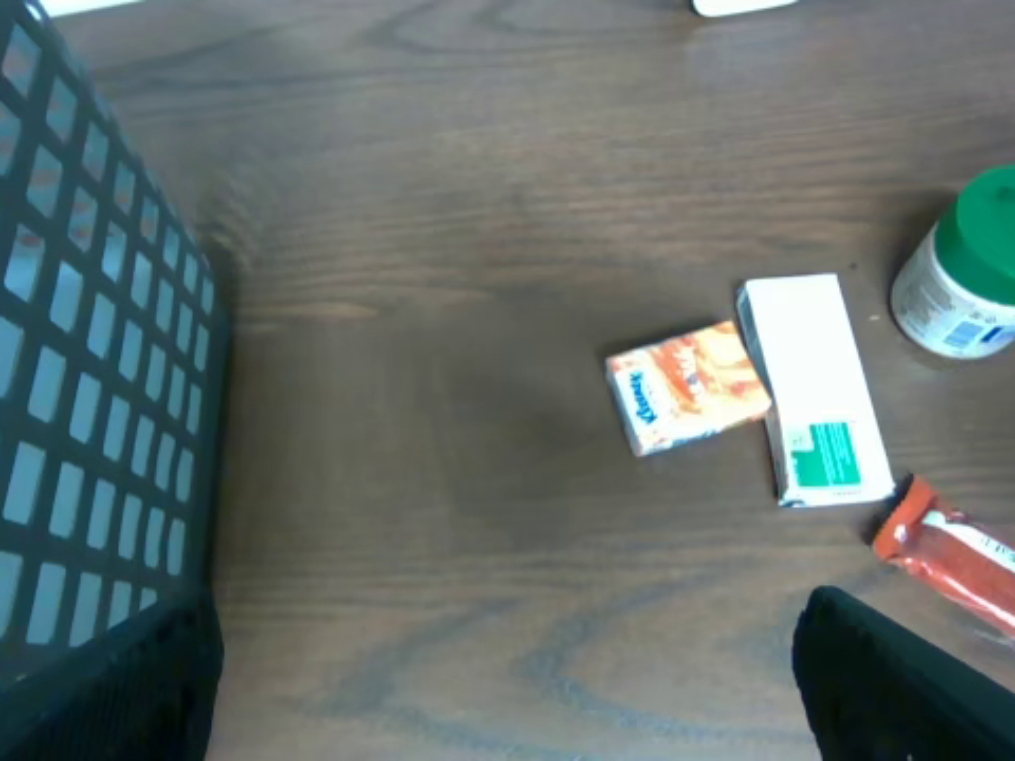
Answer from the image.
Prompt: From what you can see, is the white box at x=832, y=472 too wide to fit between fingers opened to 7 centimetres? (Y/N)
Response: N

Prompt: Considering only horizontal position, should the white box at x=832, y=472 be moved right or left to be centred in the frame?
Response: left

